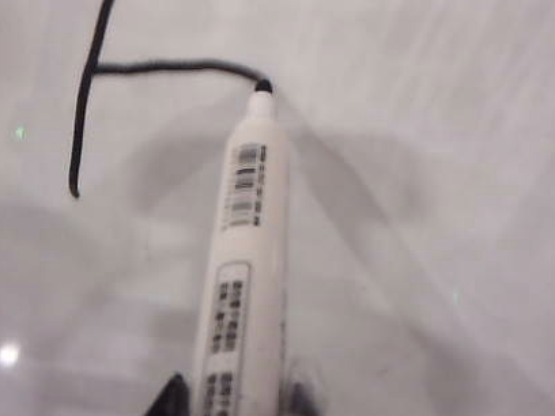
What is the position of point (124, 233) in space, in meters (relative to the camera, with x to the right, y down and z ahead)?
(-0.049, 0.008, 0.198)

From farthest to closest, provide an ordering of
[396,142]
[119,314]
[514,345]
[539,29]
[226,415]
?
[119,314], [514,345], [396,142], [539,29], [226,415]

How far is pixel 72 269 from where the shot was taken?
0.21 metres

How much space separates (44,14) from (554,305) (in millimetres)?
163

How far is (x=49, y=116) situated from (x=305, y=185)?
3.09 inches

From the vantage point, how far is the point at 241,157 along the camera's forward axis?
0.14 metres

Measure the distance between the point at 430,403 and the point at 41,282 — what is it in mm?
136

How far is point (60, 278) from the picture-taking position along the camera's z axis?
0.703ft

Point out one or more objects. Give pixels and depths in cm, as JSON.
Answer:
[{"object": "whiteboard", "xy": [498, 42], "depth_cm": 14.5}, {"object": "short crossbar stroke", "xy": [177, 68], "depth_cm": 16.7}, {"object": "tall vertical stroke", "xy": [93, 67], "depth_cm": 17.2}]

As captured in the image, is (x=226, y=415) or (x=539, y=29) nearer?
(x=226, y=415)

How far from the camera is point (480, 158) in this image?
160mm

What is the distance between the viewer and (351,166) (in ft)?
0.56

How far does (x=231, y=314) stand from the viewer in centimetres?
10.5

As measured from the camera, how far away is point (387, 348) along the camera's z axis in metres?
0.20

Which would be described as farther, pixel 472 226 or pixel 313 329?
pixel 313 329

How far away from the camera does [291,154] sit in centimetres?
17.1

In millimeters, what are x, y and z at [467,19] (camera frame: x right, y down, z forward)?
(45, -45, 144)

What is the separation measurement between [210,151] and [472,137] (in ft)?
0.24
